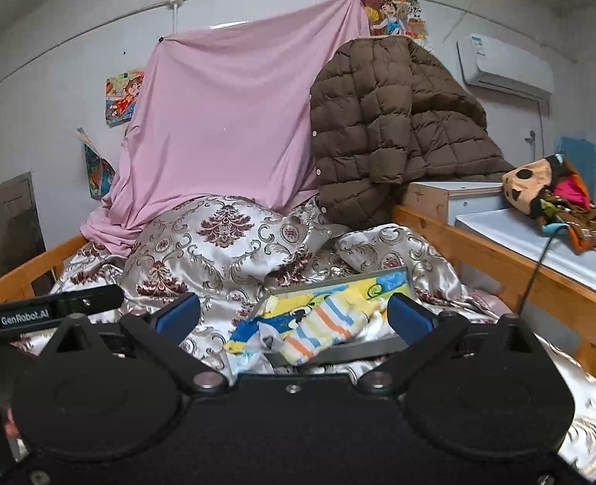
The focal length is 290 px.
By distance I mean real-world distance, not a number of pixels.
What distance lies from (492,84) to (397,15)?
658mm

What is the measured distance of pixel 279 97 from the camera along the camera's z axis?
3.856 ft

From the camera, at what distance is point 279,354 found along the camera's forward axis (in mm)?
464

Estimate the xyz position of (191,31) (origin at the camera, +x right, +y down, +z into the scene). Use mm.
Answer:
(-513, -1006, 1038)

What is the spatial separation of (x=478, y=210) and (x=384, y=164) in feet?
0.946

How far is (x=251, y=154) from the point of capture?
1213mm

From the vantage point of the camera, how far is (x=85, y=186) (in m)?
1.247

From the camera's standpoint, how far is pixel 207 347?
573 mm

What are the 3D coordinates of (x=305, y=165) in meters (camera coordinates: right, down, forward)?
(0.032, -0.339, 1.245)

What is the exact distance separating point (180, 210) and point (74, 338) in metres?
0.988

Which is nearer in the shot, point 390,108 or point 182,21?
point 390,108

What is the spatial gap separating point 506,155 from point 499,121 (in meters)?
0.215

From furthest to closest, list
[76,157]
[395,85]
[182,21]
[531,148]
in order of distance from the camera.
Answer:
[531,148], [76,157], [182,21], [395,85]

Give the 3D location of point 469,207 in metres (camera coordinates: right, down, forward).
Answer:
(0.423, -0.084, 0.618)

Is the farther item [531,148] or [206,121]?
[531,148]

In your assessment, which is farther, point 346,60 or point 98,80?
point 98,80

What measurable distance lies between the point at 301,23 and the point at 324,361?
1.385 m

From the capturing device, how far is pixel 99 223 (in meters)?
0.968

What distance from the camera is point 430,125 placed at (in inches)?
30.54

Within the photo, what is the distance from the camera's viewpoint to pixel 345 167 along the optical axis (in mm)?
935

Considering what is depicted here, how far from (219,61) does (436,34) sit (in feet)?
3.855

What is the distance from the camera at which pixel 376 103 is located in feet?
2.448

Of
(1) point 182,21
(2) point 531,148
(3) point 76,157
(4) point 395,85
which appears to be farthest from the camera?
(2) point 531,148
